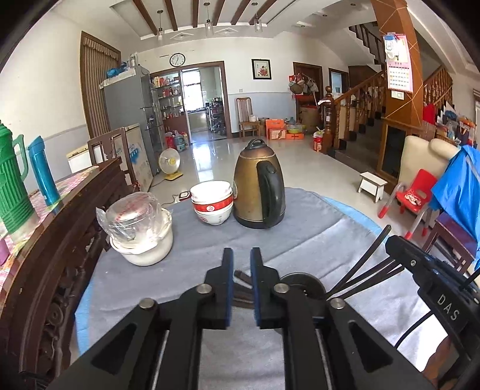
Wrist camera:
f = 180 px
Tell me the coordinates of the brass kettle in the camera's frame of reference, where the axes are x right, y down, z forward, in millimetres.
Answer:
(51, -35, 464)
